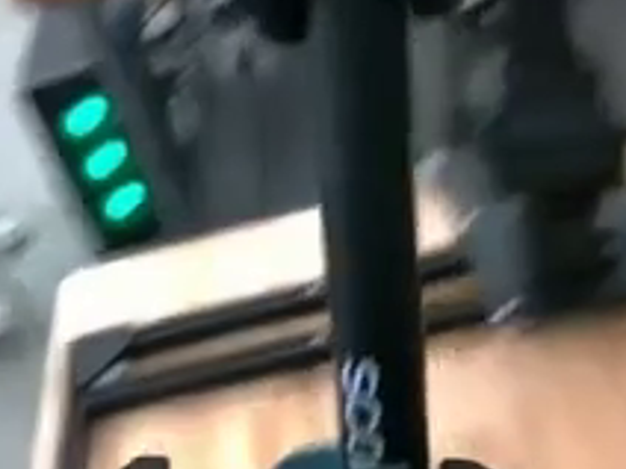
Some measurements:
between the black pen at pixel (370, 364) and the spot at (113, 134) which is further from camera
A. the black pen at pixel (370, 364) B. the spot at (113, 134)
B. the spot at (113, 134)
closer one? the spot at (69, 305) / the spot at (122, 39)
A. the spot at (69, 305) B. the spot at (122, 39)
A. the spot at (69, 305)
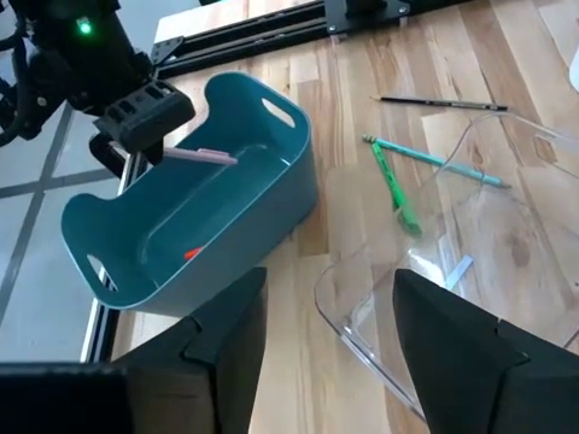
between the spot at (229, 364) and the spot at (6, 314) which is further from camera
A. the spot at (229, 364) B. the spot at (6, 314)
B. the spot at (6, 314)
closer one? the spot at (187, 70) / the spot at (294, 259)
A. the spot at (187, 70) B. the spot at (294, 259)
B. the spot at (294, 259)
